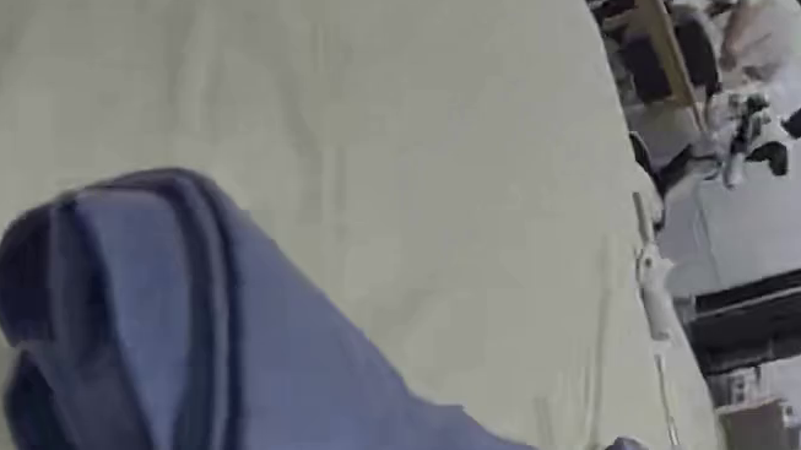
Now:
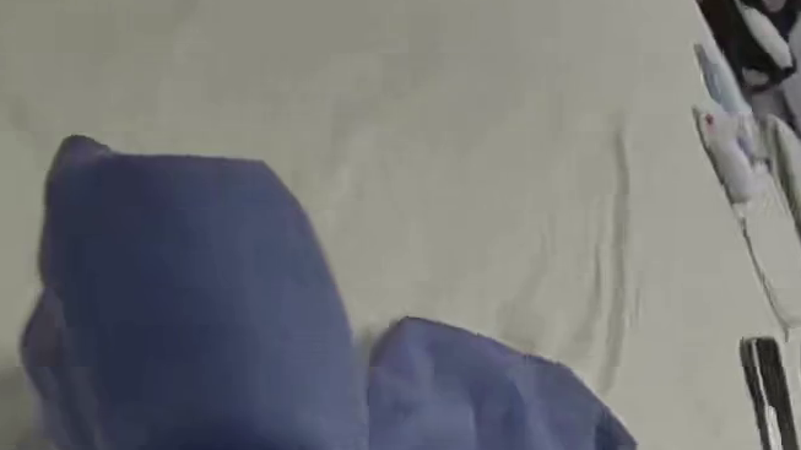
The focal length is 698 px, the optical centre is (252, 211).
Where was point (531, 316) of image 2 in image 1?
[553, 396]
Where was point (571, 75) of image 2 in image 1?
[574, 193]
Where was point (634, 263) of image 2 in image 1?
[602, 367]
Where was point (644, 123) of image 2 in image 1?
[608, 248]
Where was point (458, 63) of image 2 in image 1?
[520, 161]
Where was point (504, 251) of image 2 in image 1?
[542, 336]
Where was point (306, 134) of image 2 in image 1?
[449, 195]
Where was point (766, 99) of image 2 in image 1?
hidden
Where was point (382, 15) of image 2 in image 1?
[484, 102]
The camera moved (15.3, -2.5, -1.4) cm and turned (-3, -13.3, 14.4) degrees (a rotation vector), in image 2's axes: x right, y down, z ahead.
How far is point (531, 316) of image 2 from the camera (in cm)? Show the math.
Same point in image 1: (553, 396)
Lens distortion: too large to triangulate
Depth ~ 39.3 cm
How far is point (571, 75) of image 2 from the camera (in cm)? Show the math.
Same point in image 1: (574, 193)
Lens distortion: too large to triangulate
Depth ~ 55.1 cm
